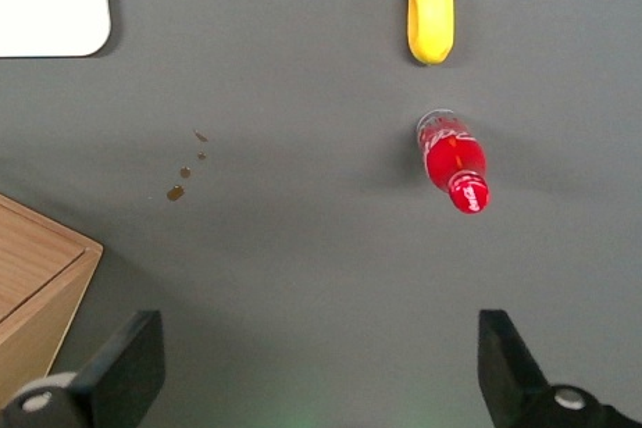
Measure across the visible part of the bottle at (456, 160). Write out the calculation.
Physical size ≈ 4.9 cm
Opposite edges: (428, 175), (480, 149)
Size in the image = √((480 − 428)² + (175 − 149)²) = 58 px
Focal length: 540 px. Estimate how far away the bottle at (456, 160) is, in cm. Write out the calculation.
Depth = focal length × physical size / size in the image = 540 × 4.9 / 58 = 45.6 cm
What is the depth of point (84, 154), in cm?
58.3
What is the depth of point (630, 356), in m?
0.63
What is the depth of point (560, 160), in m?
0.57
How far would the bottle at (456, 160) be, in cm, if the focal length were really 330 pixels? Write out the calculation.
Depth = focal length × physical size / size in the image = 330 × 4.9 / 58 = 27.9 cm
